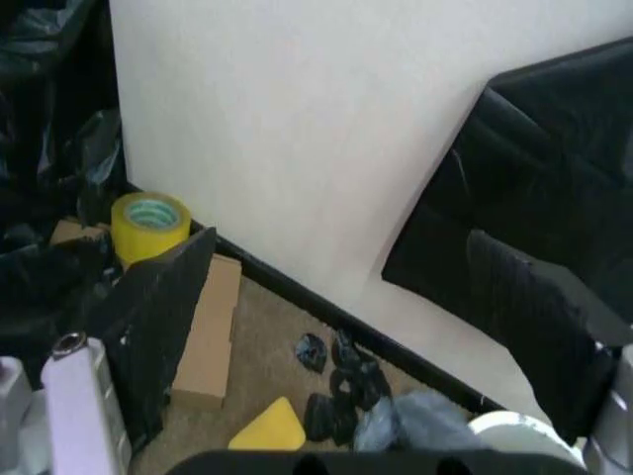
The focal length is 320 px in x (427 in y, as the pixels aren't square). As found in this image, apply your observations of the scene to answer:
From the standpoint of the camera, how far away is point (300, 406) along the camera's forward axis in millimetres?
579

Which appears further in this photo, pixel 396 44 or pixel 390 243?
pixel 390 243

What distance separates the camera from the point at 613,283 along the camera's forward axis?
0.402 meters

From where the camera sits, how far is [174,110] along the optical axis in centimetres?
49.0

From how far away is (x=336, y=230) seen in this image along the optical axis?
0.527m

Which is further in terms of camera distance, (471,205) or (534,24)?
(471,205)

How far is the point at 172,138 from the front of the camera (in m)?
0.521

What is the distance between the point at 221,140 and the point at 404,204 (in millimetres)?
286

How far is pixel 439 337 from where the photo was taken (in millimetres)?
603

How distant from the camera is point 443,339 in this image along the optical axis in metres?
0.602

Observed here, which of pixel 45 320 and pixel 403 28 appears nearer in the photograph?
pixel 403 28

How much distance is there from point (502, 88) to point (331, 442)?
18.87 inches

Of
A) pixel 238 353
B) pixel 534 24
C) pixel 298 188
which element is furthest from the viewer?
pixel 238 353

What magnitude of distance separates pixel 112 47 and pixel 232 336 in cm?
38.0

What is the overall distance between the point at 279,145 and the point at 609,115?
375 mm

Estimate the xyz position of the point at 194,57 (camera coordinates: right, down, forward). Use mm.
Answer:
(-163, -185, 435)

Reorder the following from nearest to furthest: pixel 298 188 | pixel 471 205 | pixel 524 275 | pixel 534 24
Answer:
1. pixel 524 275
2. pixel 534 24
3. pixel 471 205
4. pixel 298 188

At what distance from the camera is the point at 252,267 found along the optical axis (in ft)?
2.087

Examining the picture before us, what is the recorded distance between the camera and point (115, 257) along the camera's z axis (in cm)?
52.2

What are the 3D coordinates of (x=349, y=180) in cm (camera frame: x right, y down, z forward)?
(5.2, -6.4, 46.9)

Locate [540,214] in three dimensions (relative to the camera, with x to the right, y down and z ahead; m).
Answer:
(0.271, -0.023, 0.382)

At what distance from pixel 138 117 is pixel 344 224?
14.07 inches

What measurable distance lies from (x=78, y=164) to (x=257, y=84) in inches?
11.68
